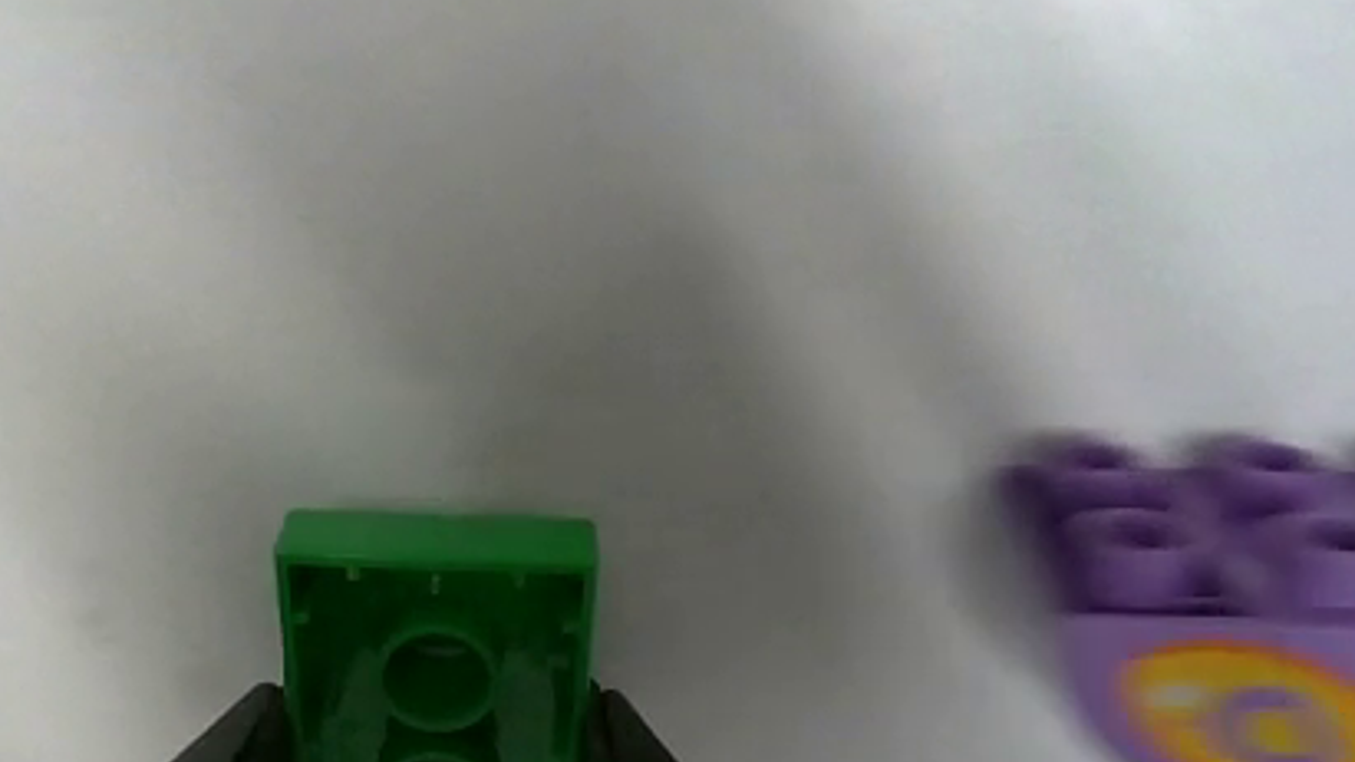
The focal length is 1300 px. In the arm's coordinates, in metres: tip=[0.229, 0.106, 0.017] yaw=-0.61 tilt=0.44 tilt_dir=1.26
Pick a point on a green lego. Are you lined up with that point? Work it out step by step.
Green lego: pixel (433, 628)
Going straight down, the gripper lands at: (440, 717)
Gap right in the image ≈ 0.002 m
Gap up in the image ≈ 0.018 m
Image right, in the arm's axes = (cos(yaw), sin(yaw)) = (cos(-0.61), sin(-0.61)) = (0.820, -0.573)
Image up, in the arm's axes = (-sin(yaw), cos(yaw)) = (0.573, 0.820)
Move = gap right × image right + gap up × image up = 0.002 × (0.820, -0.573) + 0.018 × (0.573, 0.820) = (0.012, 0.014) m
Goal = tip + move = (0.229, 0.106) + (0.012, 0.014) = (0.241, 0.120) m
Distance to move = √(0.012² + 0.014²) = 0.018 m
Lined up (within 0.02 m)? 0.018 < 0.02, so yes
